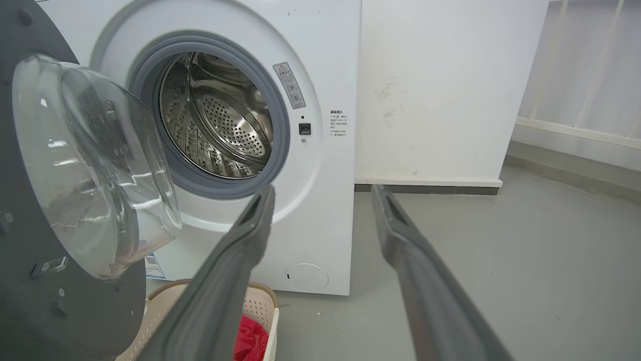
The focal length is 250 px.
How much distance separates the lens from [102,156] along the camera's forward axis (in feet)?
0.880

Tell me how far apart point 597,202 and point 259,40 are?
4.840 feet

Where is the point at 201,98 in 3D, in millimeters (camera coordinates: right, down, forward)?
(-379, -266, 814)

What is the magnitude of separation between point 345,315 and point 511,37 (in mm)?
1049

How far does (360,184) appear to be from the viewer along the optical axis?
1.169 meters

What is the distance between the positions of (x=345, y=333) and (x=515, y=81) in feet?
3.378

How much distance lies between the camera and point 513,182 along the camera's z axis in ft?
3.961

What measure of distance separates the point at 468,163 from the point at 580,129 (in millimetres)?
755

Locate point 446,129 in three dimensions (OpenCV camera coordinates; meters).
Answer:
(0.526, -0.205, 1.010)

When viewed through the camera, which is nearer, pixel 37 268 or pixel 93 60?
pixel 37 268

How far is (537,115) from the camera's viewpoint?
1.349 metres

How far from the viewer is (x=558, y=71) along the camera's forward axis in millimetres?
1222

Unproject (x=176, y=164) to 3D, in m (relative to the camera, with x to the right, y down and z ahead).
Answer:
(-0.336, -0.036, 0.592)

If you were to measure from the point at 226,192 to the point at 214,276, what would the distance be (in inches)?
20.87

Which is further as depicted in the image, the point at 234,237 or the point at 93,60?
the point at 93,60

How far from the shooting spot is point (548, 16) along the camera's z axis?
1143 millimetres

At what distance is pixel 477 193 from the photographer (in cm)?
112.1

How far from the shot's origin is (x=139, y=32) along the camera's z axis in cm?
43.8

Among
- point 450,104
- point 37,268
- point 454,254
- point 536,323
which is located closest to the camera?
point 37,268

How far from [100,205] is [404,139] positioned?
3.320 ft

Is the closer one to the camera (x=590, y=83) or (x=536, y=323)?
(x=536, y=323)

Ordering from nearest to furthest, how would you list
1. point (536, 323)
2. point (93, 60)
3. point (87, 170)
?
point (87, 170)
point (93, 60)
point (536, 323)

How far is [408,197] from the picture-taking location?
1129 millimetres
